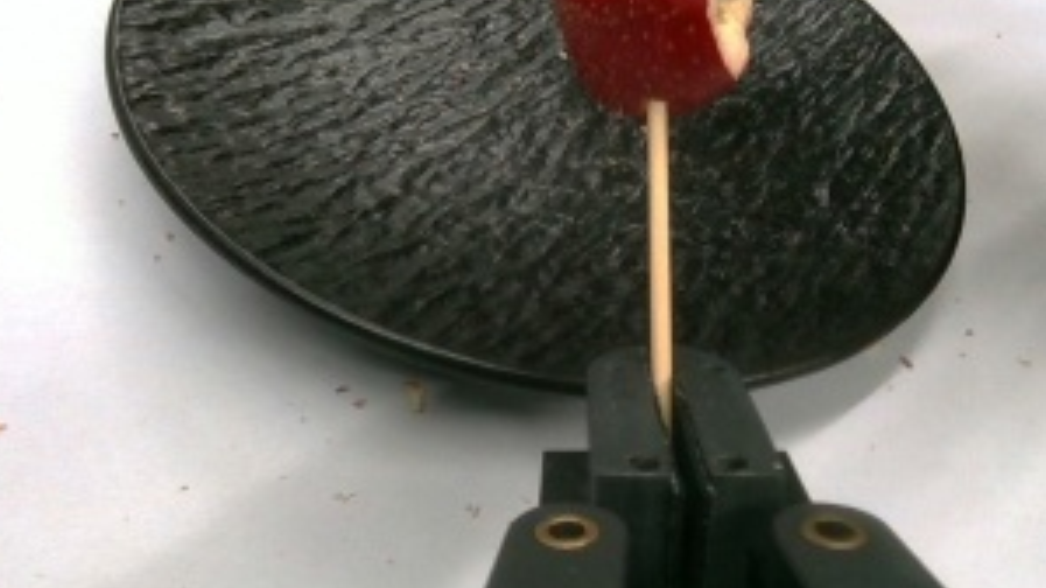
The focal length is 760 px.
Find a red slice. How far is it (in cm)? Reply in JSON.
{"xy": [652, 1], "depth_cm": 8.7}
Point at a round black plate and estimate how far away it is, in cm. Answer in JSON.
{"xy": [369, 131], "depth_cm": 17.5}
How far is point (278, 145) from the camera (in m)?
0.161
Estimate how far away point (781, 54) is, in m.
0.226
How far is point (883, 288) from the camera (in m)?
0.164
